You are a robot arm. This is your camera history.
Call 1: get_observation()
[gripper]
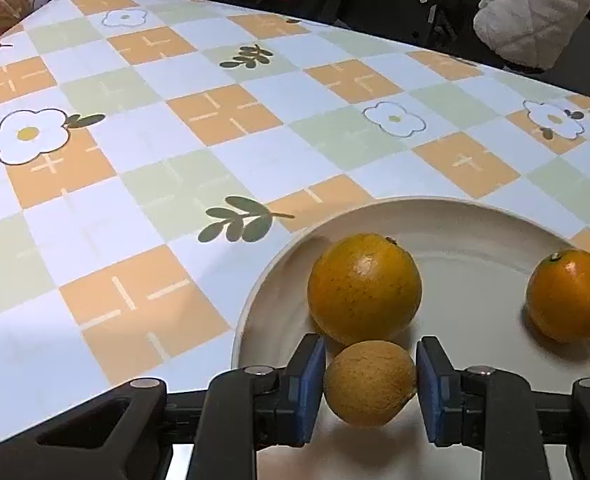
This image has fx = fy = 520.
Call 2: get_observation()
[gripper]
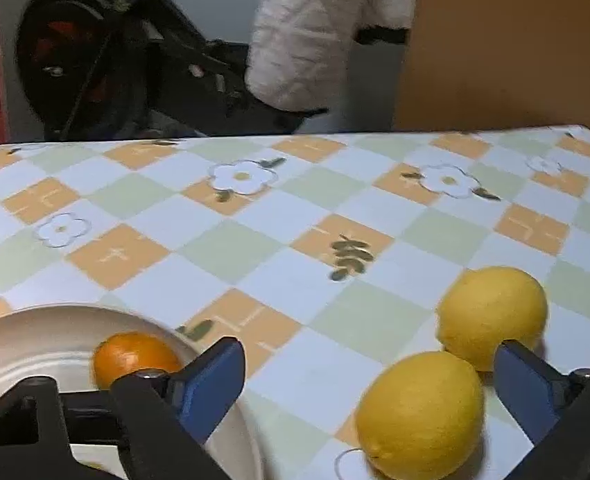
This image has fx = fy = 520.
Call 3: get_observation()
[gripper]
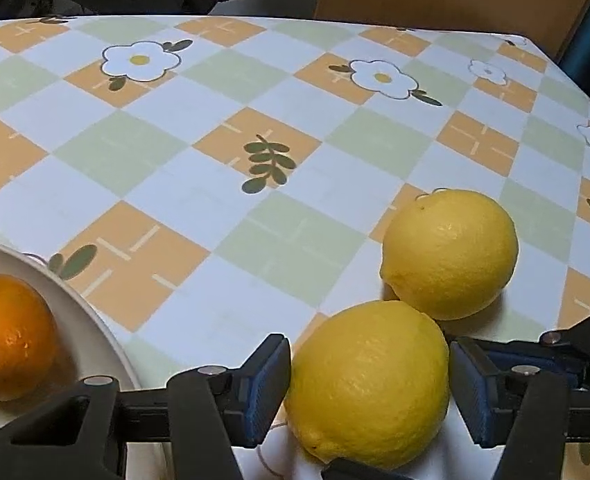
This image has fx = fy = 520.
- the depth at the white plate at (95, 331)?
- approximately 17.2 centimetres
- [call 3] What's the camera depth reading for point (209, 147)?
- approximately 28.8 centimetres
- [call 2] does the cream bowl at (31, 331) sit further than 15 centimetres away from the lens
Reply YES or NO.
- YES
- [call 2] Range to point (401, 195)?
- approximately 42.2 centimetres
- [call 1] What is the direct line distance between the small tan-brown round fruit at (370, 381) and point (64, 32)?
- approximately 37.9 centimetres
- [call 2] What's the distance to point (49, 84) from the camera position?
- approximately 123.9 centimetres
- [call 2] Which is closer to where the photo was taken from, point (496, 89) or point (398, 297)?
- point (398, 297)
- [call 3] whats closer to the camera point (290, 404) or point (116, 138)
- point (290, 404)
